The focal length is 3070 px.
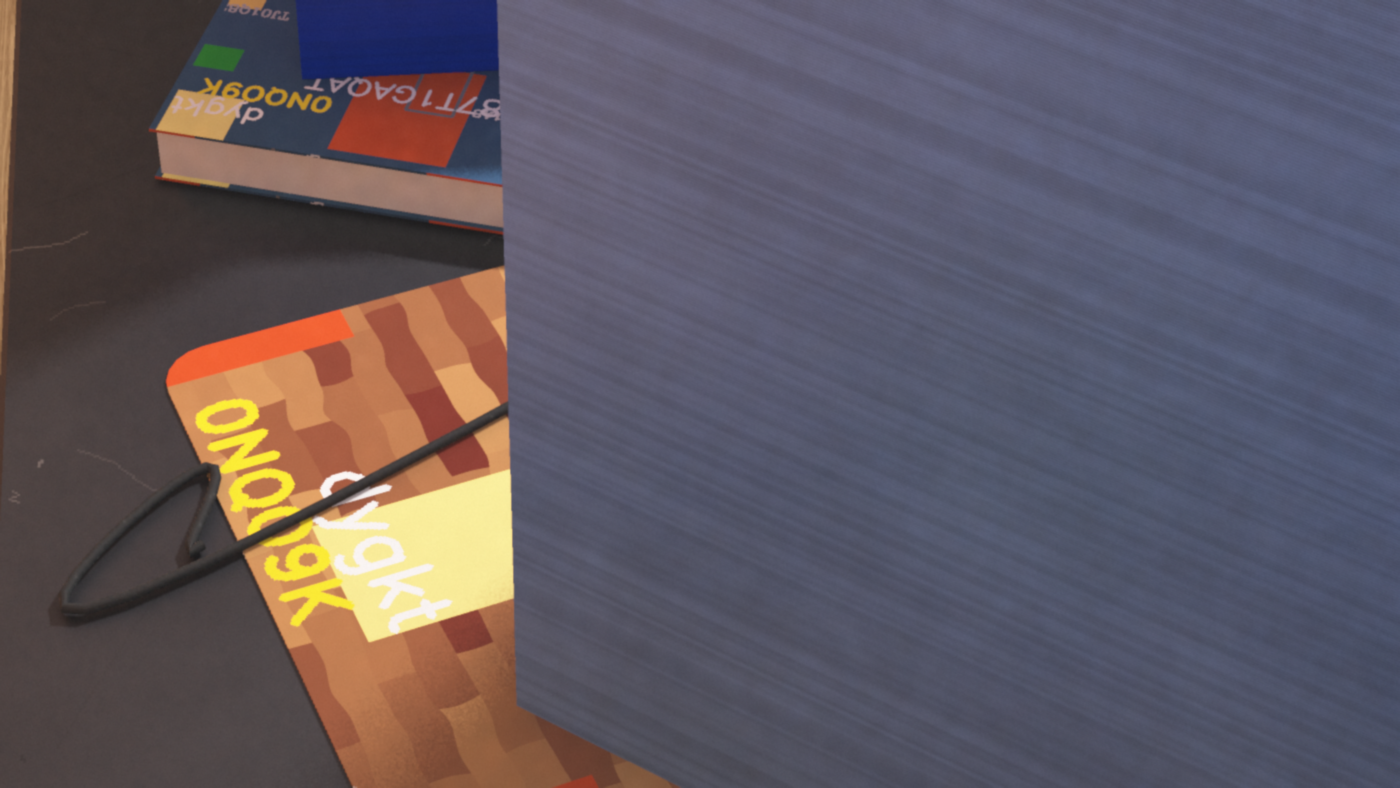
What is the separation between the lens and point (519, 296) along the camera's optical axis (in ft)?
2.245

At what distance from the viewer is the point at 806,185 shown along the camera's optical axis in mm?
614

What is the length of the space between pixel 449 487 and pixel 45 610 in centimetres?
11.3

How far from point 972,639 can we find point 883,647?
2.6 cm

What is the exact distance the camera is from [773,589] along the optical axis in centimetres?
69.6

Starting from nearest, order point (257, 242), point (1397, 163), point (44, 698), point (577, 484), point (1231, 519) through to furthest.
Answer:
1. point (1397, 163)
2. point (1231, 519)
3. point (577, 484)
4. point (44, 698)
5. point (257, 242)

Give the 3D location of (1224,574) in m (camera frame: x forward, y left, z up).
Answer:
(0.615, -0.105, -0.036)

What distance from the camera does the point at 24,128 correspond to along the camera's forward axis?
3.119ft

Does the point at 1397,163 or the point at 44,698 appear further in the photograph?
the point at 44,698

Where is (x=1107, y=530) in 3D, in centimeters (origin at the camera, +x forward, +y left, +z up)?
(62.6, -8.3, -2.8)

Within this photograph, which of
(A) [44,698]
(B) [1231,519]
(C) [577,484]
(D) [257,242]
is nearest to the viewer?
(B) [1231,519]

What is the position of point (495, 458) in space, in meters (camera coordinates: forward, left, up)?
(0.847, 0.056, -0.018)

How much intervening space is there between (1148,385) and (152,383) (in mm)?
364

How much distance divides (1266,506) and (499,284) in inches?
13.84

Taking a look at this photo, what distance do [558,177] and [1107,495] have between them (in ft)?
0.443

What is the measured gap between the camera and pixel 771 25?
1.949ft

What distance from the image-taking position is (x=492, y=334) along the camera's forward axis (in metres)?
0.884

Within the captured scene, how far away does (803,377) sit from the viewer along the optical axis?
64.9 centimetres

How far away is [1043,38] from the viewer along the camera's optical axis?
559 mm

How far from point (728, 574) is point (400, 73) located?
293 mm

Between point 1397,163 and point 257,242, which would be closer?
point 1397,163

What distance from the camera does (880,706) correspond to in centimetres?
70.0
